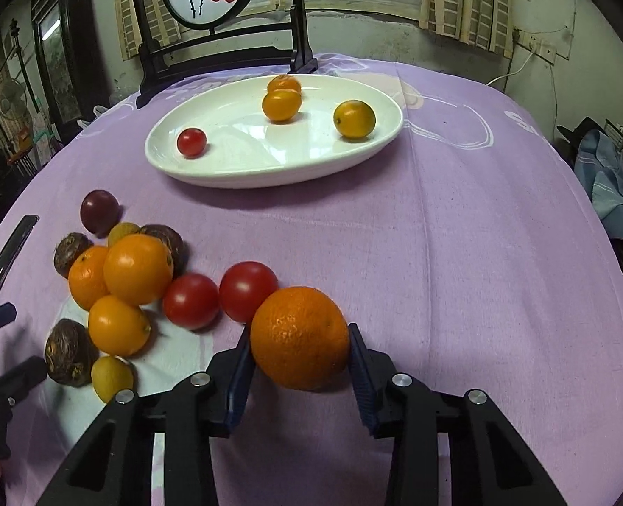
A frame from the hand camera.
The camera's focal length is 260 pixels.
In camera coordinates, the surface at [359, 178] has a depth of 19.8cm.
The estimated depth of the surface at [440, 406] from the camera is 6.7cm.
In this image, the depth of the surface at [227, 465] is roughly 8.5cm.
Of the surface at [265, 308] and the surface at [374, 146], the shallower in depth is the surface at [265, 308].
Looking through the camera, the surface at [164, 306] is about 11.5cm away.
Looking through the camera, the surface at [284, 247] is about 16.0cm away.
